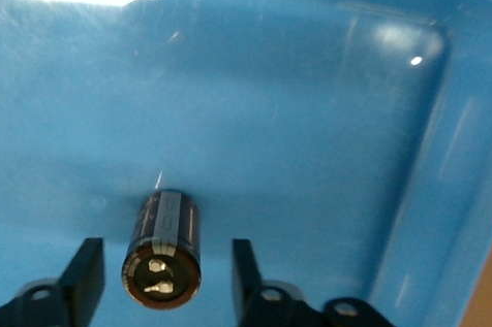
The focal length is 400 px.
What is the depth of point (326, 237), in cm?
19.4
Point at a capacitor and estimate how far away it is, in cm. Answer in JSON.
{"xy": [163, 248], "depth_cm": 14.7}
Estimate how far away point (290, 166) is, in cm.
18.5
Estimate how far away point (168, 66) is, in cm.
17.4
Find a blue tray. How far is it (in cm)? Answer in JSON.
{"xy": [457, 128], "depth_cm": 16.7}
